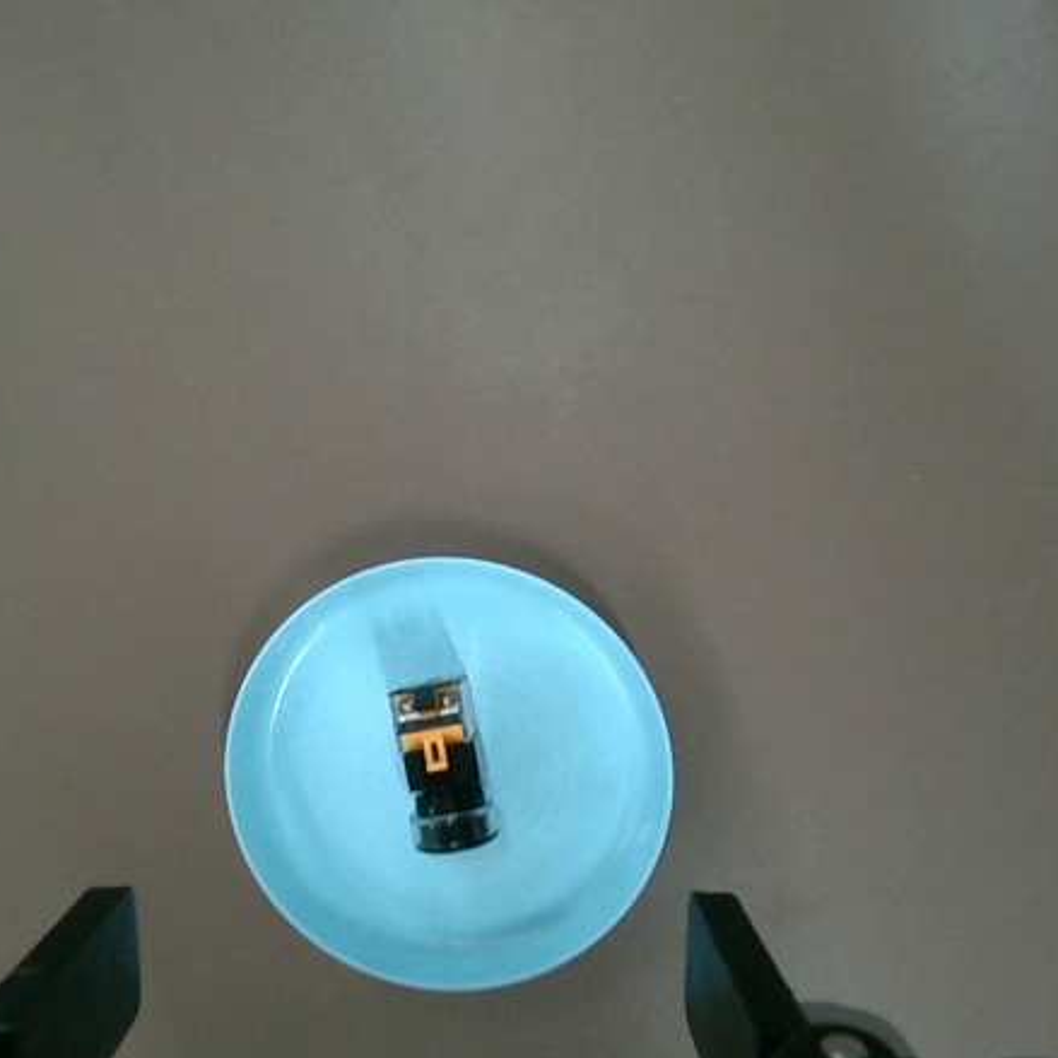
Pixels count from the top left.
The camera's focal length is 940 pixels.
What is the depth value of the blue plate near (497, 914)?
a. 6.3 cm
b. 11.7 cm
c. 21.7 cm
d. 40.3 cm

d. 40.3 cm

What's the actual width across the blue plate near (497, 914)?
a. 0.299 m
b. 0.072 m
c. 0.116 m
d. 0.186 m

d. 0.186 m

